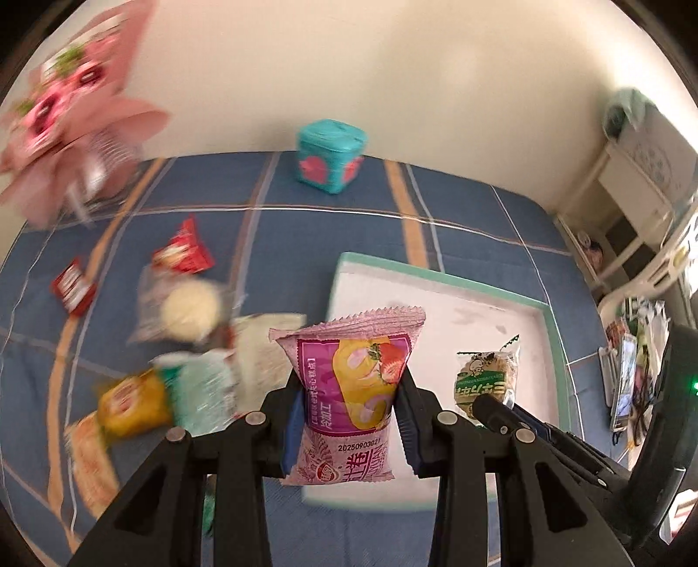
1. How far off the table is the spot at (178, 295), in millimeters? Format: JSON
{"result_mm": 44}
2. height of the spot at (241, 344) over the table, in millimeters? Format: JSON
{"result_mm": 26}
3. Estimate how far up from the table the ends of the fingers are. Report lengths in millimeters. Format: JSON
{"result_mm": 108}
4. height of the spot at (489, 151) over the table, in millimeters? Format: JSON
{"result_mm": 73}
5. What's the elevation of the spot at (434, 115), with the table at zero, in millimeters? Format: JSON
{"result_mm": 107}
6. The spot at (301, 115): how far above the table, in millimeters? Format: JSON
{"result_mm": 66}
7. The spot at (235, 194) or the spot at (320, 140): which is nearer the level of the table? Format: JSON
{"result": "spot at (235, 194)"}
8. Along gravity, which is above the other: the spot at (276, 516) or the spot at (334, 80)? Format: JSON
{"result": "spot at (334, 80)"}
